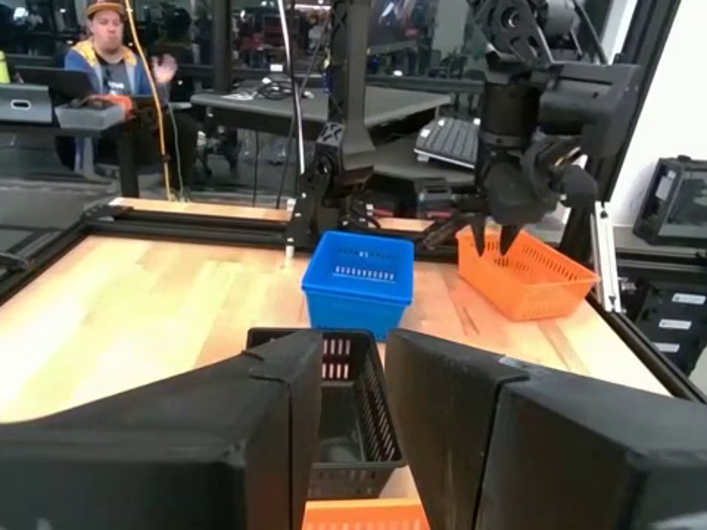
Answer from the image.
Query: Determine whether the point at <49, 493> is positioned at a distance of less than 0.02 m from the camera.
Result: no
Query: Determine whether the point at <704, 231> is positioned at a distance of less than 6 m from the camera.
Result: yes
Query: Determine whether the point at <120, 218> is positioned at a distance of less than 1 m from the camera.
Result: yes
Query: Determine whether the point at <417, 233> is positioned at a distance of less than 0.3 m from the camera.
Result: no
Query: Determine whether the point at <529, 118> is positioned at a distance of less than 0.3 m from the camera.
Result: no
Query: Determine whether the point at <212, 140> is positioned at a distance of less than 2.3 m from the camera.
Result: no
